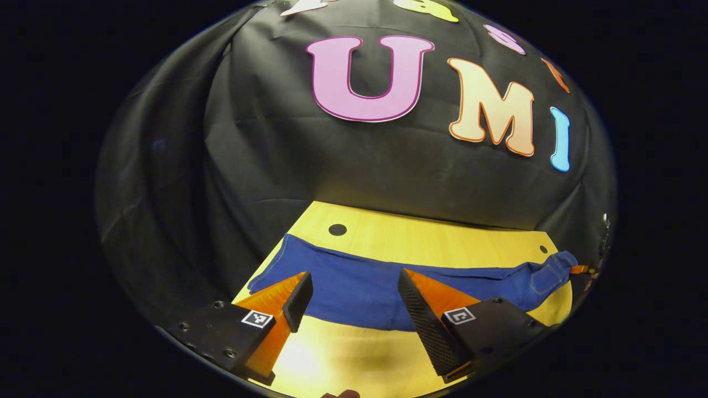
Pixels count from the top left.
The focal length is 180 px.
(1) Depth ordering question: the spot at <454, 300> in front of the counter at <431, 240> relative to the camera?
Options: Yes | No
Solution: Yes
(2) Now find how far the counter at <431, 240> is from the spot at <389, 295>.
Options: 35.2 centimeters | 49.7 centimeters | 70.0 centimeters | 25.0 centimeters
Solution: 25.0 centimeters
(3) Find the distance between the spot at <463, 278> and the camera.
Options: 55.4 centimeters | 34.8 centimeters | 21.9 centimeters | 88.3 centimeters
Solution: 34.8 centimeters
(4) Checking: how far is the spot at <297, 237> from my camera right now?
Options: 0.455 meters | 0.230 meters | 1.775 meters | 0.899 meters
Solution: 0.455 meters
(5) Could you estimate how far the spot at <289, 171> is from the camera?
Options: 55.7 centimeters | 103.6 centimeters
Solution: 55.7 centimeters
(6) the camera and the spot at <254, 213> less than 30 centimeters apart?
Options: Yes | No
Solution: No
